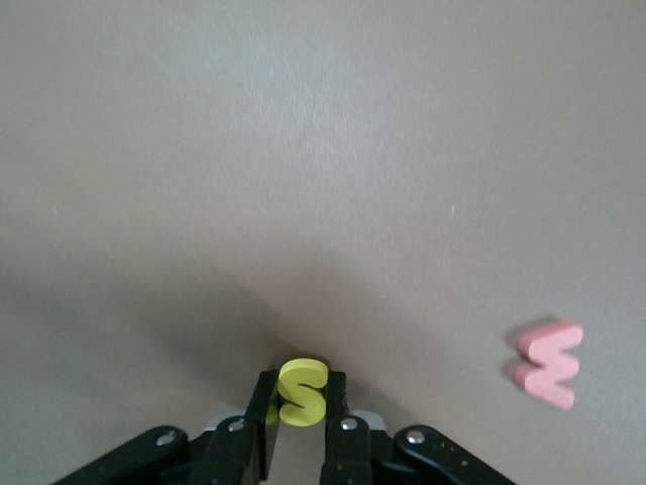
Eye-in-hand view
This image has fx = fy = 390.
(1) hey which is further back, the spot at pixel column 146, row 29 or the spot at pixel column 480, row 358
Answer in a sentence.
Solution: Between the spot at pixel column 146, row 29 and the spot at pixel column 480, row 358, the object deeper in the scene is the spot at pixel column 480, row 358.
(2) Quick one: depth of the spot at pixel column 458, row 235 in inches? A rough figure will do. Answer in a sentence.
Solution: From the lens, the spot at pixel column 458, row 235 is about 6 in away.
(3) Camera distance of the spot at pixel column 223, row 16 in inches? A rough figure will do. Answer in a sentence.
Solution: The scene depth at the spot at pixel column 223, row 16 is 6 in.
